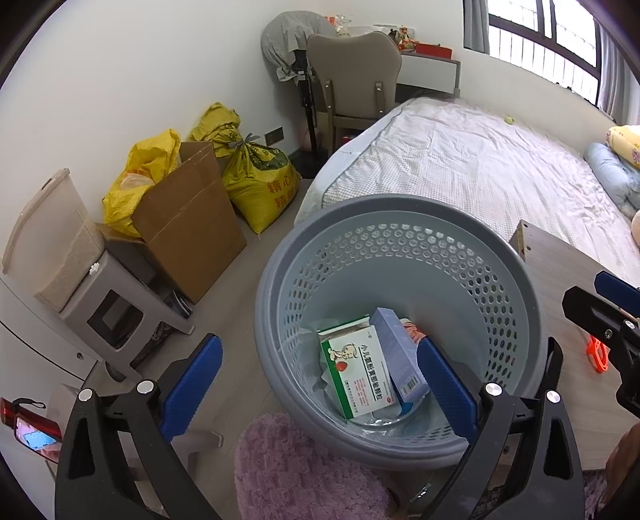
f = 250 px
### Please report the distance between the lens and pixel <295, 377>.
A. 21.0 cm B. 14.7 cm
B

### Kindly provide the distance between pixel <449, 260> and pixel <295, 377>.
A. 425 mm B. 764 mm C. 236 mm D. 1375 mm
C

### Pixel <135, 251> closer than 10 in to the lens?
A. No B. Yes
A

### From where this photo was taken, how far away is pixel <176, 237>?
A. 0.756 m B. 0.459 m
A

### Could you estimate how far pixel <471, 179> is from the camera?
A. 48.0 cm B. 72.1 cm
A

